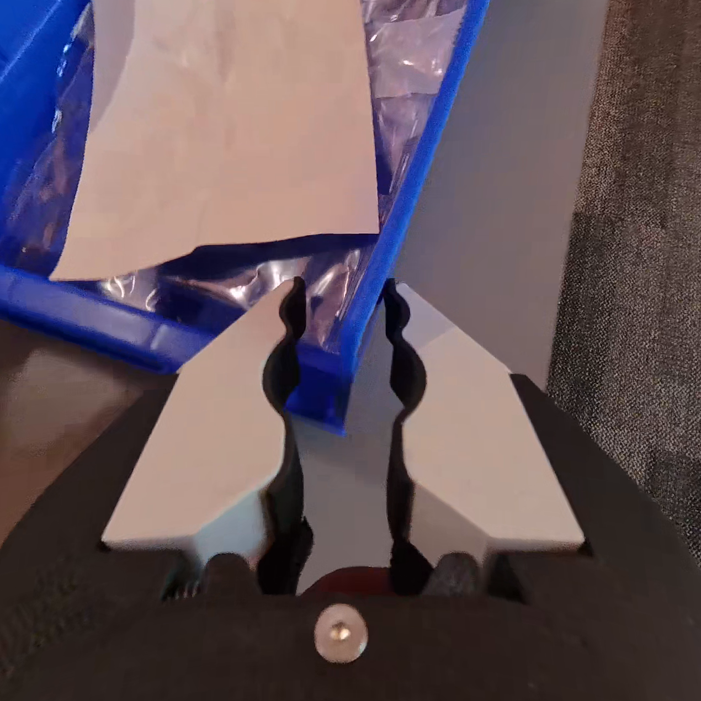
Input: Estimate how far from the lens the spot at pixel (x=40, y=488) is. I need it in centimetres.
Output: Its depth is about 19.2cm.
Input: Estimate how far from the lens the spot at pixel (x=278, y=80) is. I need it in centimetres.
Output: Its depth is about 19.2cm.
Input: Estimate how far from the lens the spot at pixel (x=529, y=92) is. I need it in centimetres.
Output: Its depth is about 23.0cm.
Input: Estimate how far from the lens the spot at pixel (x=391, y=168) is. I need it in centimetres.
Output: Its depth is about 18.6cm.
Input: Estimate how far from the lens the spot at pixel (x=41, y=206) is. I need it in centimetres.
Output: Its depth is about 21.1cm.
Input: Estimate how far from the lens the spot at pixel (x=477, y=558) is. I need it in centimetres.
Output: Its depth is about 6.5cm.
